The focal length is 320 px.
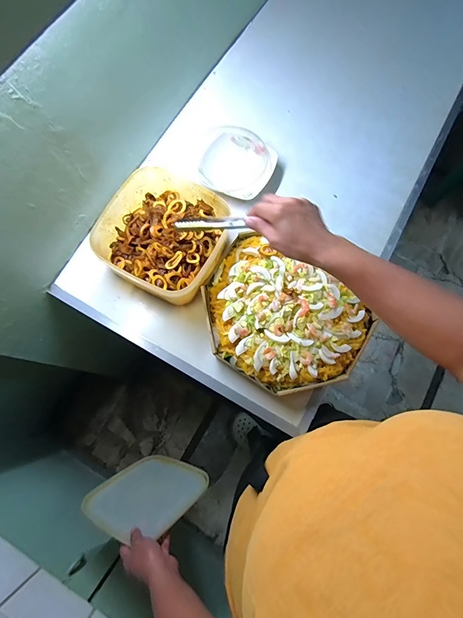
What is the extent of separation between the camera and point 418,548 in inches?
7.51

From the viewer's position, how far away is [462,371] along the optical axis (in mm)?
357

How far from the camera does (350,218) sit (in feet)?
2.259

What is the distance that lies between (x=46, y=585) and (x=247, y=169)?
0.840 metres

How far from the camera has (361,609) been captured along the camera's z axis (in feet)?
0.596

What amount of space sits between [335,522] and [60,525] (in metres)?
1.042

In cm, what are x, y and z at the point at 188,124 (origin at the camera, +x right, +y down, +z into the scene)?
(-10.7, -45.3, 78.2)

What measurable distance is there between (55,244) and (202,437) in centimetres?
94.4

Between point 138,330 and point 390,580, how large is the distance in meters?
0.517

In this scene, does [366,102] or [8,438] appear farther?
[8,438]

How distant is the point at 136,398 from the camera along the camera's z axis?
4.093ft

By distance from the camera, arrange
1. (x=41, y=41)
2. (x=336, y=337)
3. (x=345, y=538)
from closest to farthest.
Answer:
(x=345, y=538), (x=41, y=41), (x=336, y=337)

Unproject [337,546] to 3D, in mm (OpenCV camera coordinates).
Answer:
(72, 160, 215)

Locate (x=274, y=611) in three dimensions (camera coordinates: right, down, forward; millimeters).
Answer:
(27, 191, 201)

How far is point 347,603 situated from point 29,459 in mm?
1156

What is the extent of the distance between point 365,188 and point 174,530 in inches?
46.36

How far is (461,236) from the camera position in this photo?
1.447 m

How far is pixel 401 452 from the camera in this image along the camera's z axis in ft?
0.804

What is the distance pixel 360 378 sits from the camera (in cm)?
128.3

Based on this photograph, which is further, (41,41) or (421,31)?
(421,31)

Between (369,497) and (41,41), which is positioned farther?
(41,41)

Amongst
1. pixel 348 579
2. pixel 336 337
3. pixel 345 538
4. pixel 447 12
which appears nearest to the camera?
pixel 348 579

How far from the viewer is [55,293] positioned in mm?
625
